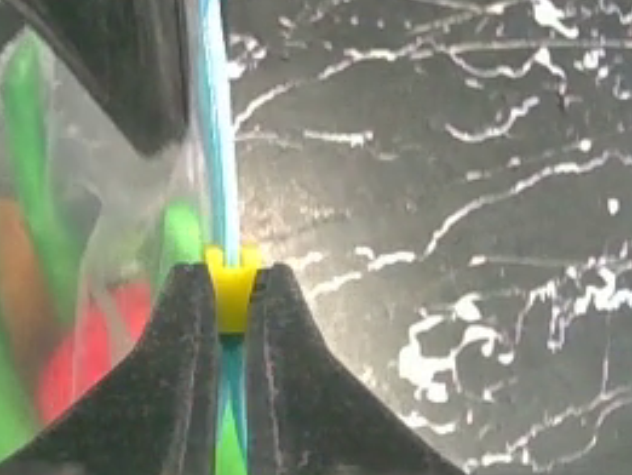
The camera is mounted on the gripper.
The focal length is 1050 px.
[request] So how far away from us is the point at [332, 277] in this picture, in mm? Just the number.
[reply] 413
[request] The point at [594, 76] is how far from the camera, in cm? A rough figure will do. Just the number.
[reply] 43
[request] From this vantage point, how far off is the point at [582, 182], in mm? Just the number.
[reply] 431
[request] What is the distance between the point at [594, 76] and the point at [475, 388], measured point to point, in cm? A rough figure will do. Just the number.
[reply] 14
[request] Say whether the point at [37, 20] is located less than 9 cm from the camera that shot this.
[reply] nope
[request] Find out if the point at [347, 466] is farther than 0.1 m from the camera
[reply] nope
